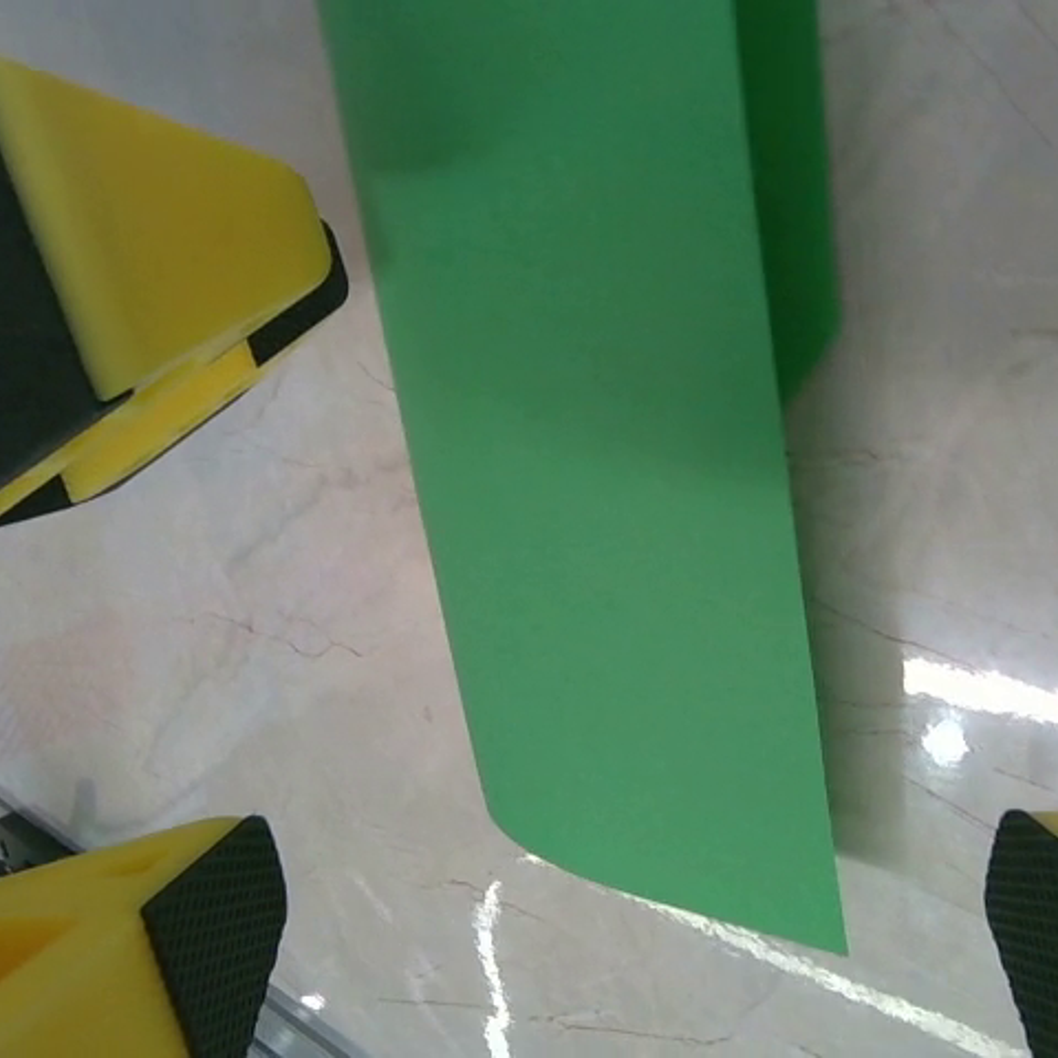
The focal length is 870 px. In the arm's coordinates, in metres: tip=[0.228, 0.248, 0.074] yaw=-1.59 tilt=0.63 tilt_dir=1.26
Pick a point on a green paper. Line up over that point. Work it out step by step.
Green paper: at (549, 148)
Going straight down, the gripper lands at: (856, 651)
Error right in the image ≈ -0.053 m
Error up in the image ≈ 0.081 m
Image right, in the arm's axes = (cos(yaw), sin(yaw)) = (cos(-1.59), sin(-1.59)) = (-0.019, -1.000)
Image up, in the arm's axes = (-sin(yaw), cos(yaw)) = (1.000, -0.019)
Move = error right × image right + error up × image up = -0.053 × (-0.019, -1.000) + 0.081 × (1.000, -0.019) = (0.082, 0.051) m
Goal = tip + move = (0.228, 0.248) + (0.082, 0.051) = (0.310, 0.299) m
Length of the move = √(0.082² + 0.051²) = 0.097 m
Lined up already (within 0.02 m)? 0.097 ≥ 0.02, so no
